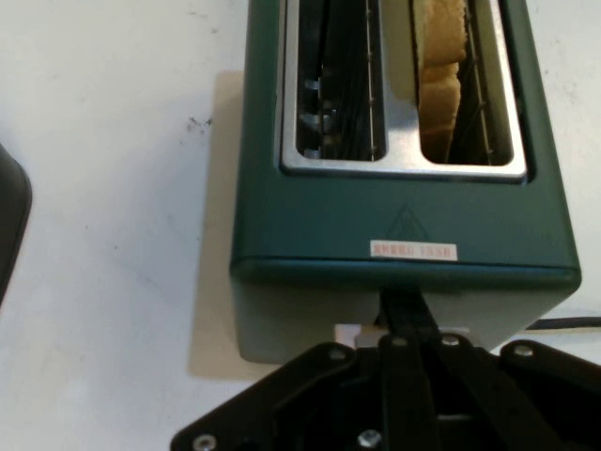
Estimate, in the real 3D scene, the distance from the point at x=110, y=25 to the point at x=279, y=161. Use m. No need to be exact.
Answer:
0.29 meters.
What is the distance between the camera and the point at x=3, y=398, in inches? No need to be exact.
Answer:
12 inches.
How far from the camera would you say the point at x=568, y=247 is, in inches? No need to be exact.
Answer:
8 inches.
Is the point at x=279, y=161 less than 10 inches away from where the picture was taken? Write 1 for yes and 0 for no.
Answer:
1
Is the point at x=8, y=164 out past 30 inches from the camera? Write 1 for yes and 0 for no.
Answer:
0
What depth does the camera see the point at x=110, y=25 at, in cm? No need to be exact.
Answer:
43 centimeters.
